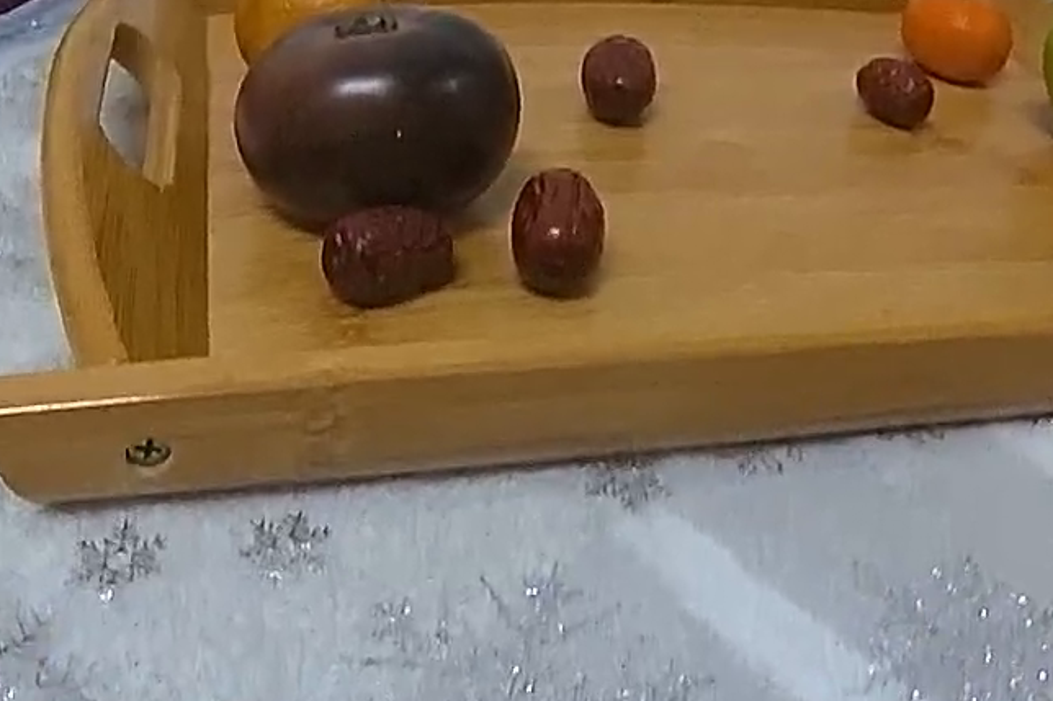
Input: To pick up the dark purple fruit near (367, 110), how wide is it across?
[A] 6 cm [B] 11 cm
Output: A
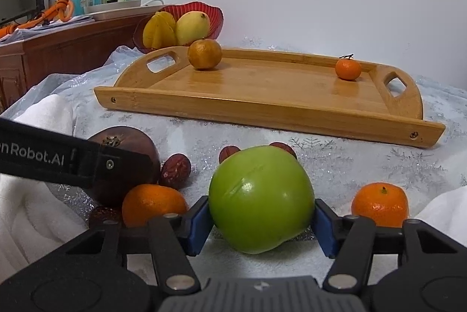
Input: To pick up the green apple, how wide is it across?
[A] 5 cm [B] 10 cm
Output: A
